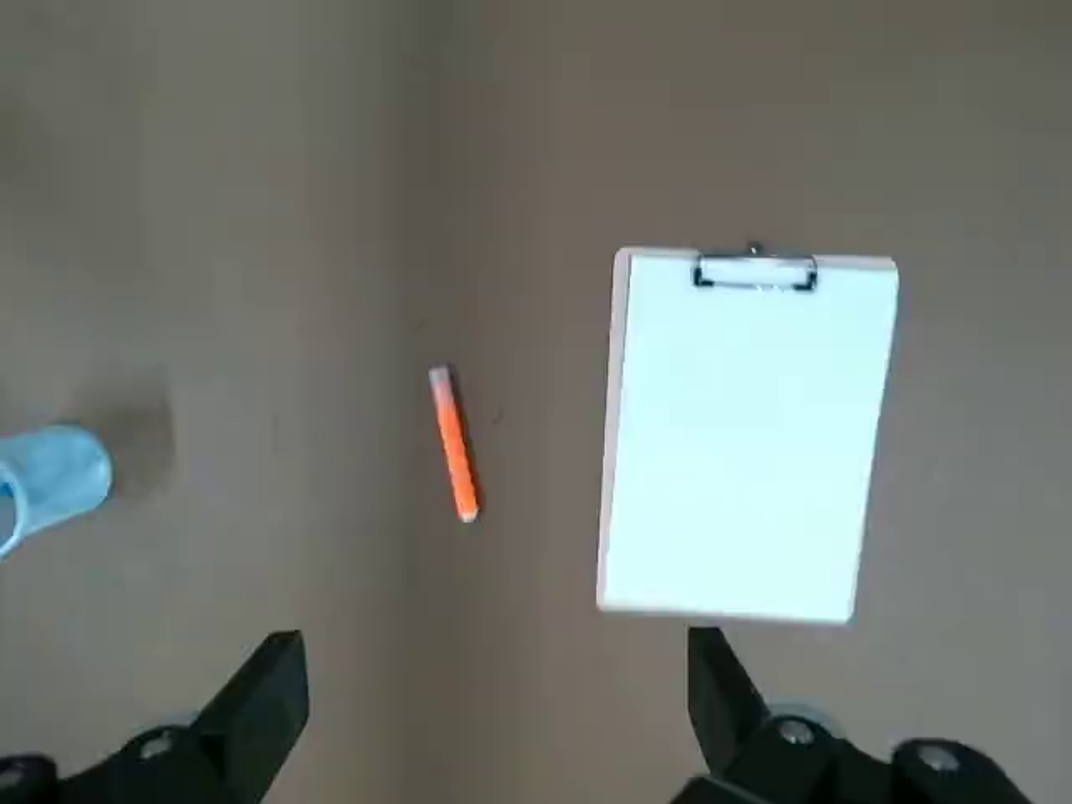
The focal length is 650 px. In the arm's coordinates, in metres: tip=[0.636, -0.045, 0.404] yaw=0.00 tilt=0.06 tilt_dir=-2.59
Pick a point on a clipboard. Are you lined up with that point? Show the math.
Clipboard: at (749, 359)
Spot straight below the gripper: (554, 400)
Offset right in the image ≈ 0.159 m
Offset up in the image ≈ 0.033 m
Image right, in the arm's axes = (cos(yaw), sin(yaw)) = (cos(0.00), sin(0.00)) = (1.000, 0.000)
Image up, in the arm's axes = (-sin(yaw), cos(yaw)) = (0.000, 1.000)
Move = offset right × image right + offset up × image up = 0.159 × (1.000, 0.000) + 0.033 × (0.000, 1.000) = (0.159, 0.033) m
New position = tip + move = (0.636, -0.045) + (0.159, 0.033) = (0.795, -0.012) m
Distance to move = √(0.159² + 0.033²) = 0.162 m
Lined up (within 0.02 m)? 0.162 ≥ 0.02, so no
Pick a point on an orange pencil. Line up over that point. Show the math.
Orange pencil: at (448, 417)
Spot straight below the gripper: (554, 400)
Offset right in the image ≈ -0.089 m
Offset up in the image ≈ -0.014 m
Image right, in the arm's axes = (cos(yaw), sin(yaw)) = (cos(0.00), sin(0.00)) = (1.000, 0.000)
Image up, in the arm's axes = (-sin(yaw), cos(yaw)) = (0.000, 1.000)
Move = offset right × image right + offset up × image up = -0.089 × (1.000, 0.000) + (-0.014) × (0.000, 1.000) = (-0.089, -0.014) m
New position = tip + move = (0.636, -0.045) + (-0.089, -0.014) = (0.547, -0.059) m
Distance to move = √((-0.089)² + (-0.014)²) = 0.090 m
Lined up before moving (within 0.02 m)? 0.090 ≥ 0.02, so no
